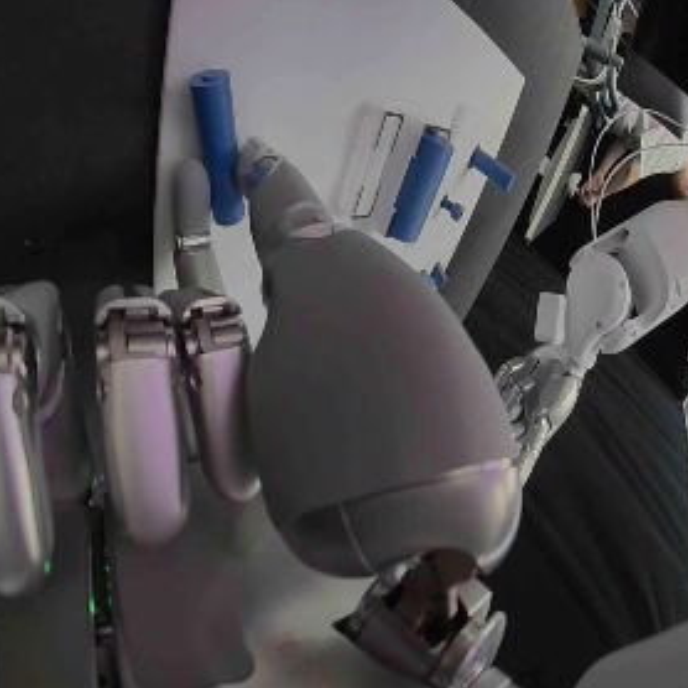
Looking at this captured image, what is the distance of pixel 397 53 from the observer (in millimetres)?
154

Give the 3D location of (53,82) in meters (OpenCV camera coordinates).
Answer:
(-0.086, -0.060, 0.059)

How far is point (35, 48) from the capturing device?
4.9 centimetres

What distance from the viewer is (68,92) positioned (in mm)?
64

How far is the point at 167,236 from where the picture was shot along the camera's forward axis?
122 mm

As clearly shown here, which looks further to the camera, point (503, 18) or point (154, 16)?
point (503, 18)

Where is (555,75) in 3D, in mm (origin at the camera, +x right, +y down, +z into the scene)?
(371, -321, 423)

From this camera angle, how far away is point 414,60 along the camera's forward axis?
0.168 meters

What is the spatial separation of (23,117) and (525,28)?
0.418m

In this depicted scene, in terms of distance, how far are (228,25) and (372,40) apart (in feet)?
0.270

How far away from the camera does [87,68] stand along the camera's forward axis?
6.5 centimetres

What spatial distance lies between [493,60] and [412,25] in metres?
0.140

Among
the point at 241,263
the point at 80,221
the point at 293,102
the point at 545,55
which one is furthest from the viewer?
the point at 545,55

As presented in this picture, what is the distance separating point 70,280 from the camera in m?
0.102

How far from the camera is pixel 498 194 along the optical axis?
1.562 ft

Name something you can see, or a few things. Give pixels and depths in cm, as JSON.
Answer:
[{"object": "block", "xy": [421, 181], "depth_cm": 19.7}, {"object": "peg", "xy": [216, 112], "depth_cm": 9.5}]

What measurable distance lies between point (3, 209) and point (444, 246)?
392 mm
